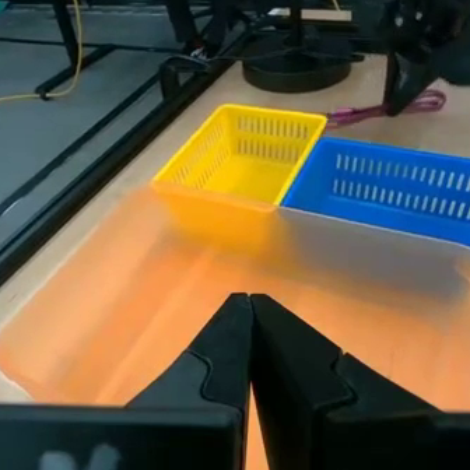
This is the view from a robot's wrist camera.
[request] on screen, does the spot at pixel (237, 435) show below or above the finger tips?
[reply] below
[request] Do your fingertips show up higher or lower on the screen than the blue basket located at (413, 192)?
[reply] lower
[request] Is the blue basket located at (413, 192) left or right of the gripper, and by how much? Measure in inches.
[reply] 7 to the right
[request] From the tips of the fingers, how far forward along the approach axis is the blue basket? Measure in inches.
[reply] 11
